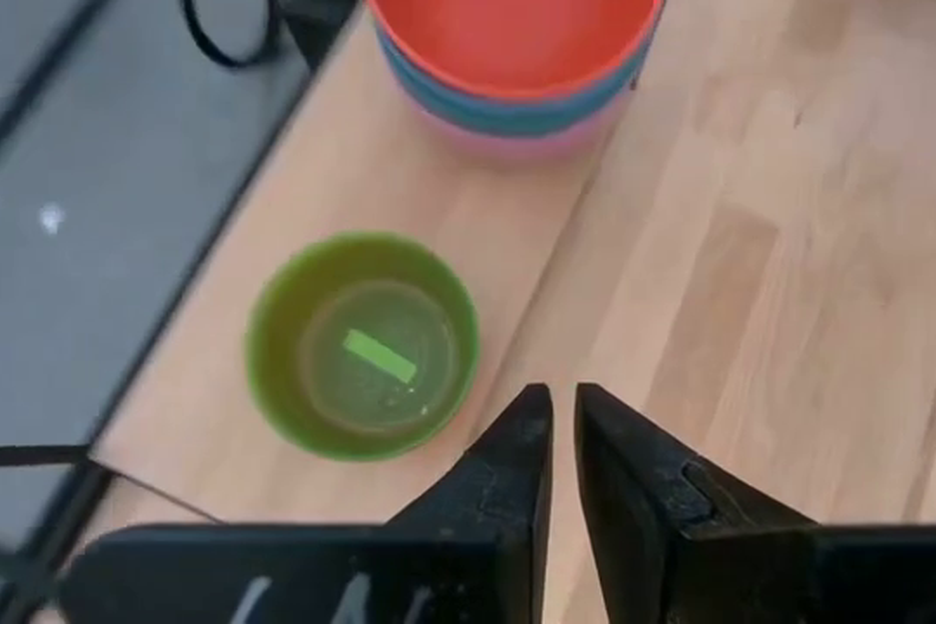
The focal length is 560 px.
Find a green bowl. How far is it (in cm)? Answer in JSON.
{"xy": [363, 347], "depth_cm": 32.9}
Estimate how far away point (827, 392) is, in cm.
39.0
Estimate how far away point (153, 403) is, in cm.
32.9
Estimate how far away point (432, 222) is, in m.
0.368
